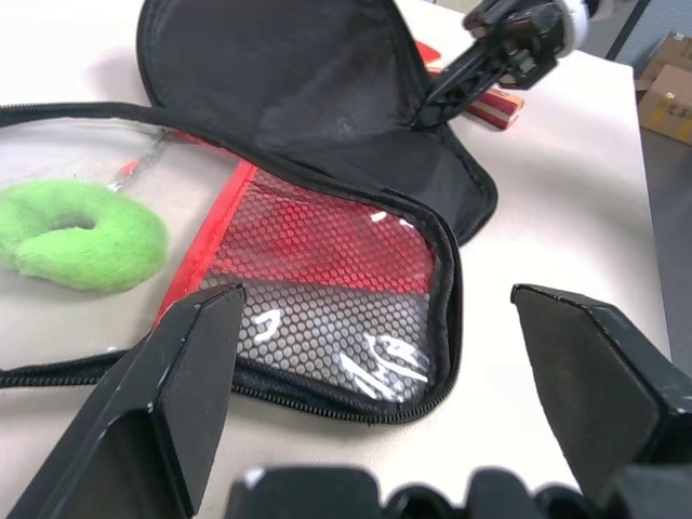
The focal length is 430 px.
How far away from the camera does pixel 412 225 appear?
0.816 ft

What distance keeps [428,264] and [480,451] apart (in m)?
0.099

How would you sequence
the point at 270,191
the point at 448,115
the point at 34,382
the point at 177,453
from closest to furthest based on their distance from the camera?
the point at 177,453 → the point at 34,382 → the point at 270,191 → the point at 448,115

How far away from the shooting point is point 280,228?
0.224m

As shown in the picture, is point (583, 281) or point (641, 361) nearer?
point (641, 361)

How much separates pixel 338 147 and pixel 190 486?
0.846ft

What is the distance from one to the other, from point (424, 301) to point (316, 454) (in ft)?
0.304

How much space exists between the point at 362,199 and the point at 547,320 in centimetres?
17.6

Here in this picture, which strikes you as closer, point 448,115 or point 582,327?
point 582,327

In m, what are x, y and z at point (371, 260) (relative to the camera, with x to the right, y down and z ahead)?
(0.014, -0.001, 0.224)

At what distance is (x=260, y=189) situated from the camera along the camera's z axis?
0.794ft

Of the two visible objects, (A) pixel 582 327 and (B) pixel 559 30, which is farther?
(B) pixel 559 30

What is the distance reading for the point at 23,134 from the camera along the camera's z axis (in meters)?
0.241

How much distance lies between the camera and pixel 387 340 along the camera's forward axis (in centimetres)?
18.9

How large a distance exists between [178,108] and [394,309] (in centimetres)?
19.3

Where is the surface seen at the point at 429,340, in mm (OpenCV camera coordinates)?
(39, 36, 195)

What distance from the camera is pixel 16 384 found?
144 mm

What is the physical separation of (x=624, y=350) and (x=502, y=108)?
0.346m

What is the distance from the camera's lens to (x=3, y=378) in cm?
14.4

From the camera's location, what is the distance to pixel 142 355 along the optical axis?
0.066 meters

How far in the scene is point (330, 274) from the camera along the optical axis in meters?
0.209

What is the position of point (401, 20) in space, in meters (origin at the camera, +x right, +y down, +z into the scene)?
(0.044, -0.189, 0.327)

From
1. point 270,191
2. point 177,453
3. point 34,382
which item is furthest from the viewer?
point 270,191
